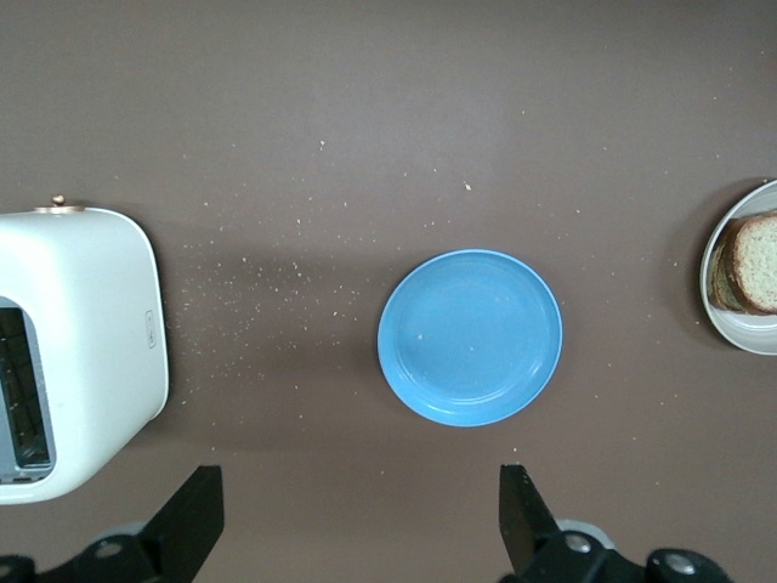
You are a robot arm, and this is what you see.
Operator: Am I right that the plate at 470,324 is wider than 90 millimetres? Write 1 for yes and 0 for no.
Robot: 1
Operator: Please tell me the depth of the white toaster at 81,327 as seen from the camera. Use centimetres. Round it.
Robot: 35 centimetres.
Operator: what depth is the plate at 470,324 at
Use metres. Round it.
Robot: Approximately 0.52 metres.
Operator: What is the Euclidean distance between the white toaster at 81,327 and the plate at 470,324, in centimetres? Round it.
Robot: It's about 36 centimetres.
